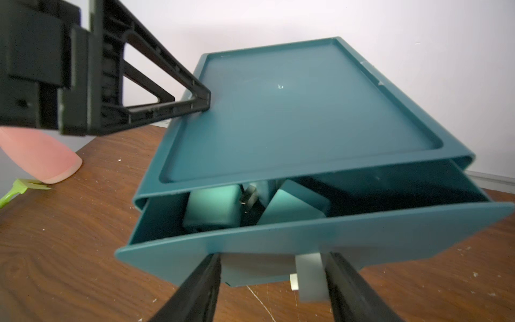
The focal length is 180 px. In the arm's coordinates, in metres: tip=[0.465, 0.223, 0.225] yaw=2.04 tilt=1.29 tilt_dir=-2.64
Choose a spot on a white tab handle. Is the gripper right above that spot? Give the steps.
White tab handle: at (309, 275)
Where the gripper would land: (264, 264)
Error right in the picture: about 0.023 m
Error up in the picture: about -0.004 m
Picture right, in the arm's axes = (cos(yaw), sin(yaw)) = (cos(2.04), sin(2.04)) = (-0.452, 0.892)
Picture up, in the arm's axes = (-sin(yaw), cos(yaw)) = (-0.892, -0.452)
Move = error right * picture right + error up * picture up = 0.023 * (-0.452, 0.892) + (-0.004) * (-0.892, -0.452) = (-0.007, 0.022) m
Target = tip + move = (0.465, 0.223) + (-0.007, 0.022) = (0.458, 0.245) m
Length of the move = sqrt((-0.007)^2 + 0.022^2) = 0.023 m
Lined up (within 0.02 m)? 0.023 >= 0.02, so no
